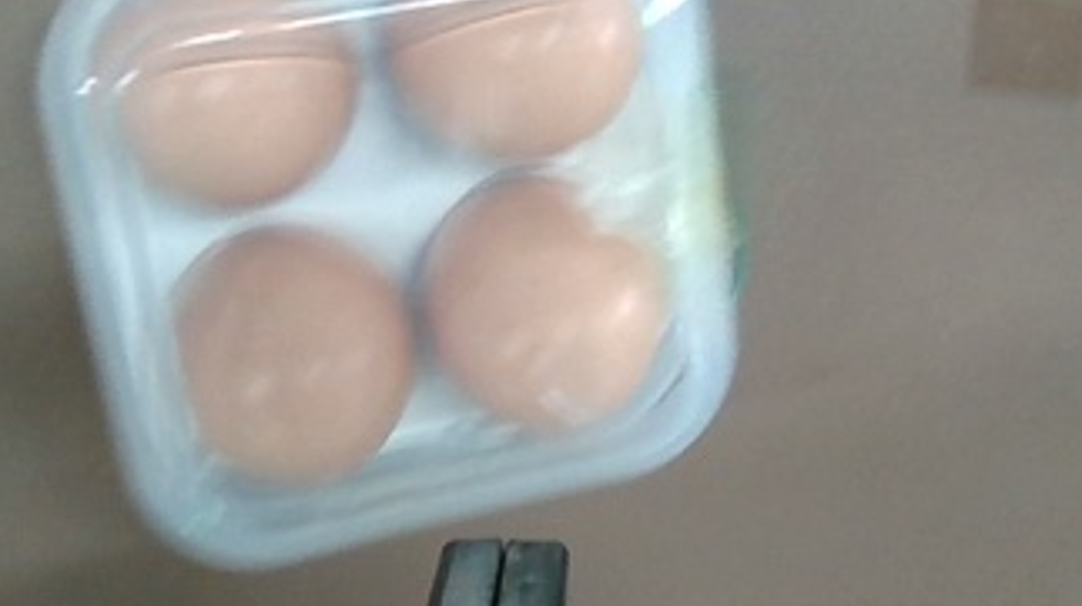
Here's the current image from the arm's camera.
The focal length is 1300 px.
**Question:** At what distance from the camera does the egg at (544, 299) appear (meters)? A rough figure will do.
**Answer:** 0.23 metres.

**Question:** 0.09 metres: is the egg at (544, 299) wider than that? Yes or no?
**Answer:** No.

